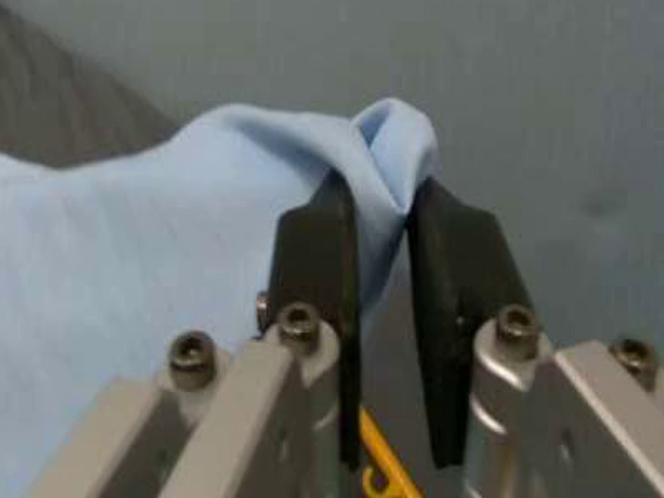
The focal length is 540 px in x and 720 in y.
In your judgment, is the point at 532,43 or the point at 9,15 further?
the point at 9,15

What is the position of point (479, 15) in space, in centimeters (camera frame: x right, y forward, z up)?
(11.5, 41.3, 13.7)

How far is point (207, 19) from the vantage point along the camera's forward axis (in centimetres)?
51.9

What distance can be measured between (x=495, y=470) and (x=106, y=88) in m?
0.577

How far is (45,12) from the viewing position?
0.608 meters

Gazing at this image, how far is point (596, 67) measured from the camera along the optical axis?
1.275 feet

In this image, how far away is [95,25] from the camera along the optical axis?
1.914 feet

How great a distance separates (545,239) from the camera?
445 mm

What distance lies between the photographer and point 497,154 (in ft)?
1.445

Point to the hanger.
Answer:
(401,487)

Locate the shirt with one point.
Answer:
(57, 288)

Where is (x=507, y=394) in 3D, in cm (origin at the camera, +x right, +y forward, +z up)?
(2.8, 8.7, -1.7)

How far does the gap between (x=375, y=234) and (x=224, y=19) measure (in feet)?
1.410

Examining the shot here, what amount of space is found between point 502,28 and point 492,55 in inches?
0.66

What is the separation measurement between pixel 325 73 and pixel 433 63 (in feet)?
0.328

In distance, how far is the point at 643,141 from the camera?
0.391 metres

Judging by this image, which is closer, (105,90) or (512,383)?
(512,383)

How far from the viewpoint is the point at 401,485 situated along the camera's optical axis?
355mm

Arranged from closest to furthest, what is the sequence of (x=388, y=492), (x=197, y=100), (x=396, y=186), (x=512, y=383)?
(x=512, y=383) < (x=396, y=186) < (x=388, y=492) < (x=197, y=100)
